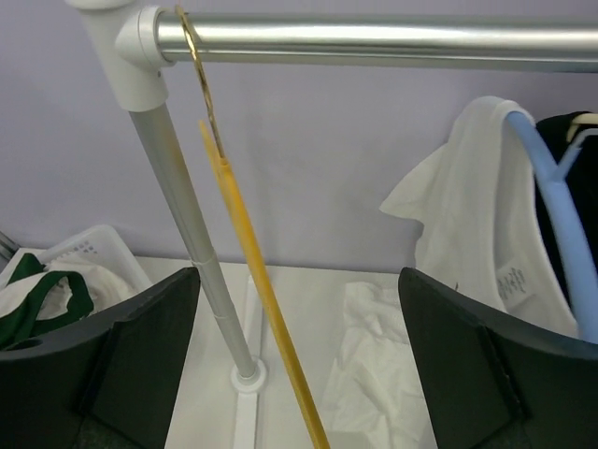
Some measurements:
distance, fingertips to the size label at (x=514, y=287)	170mm
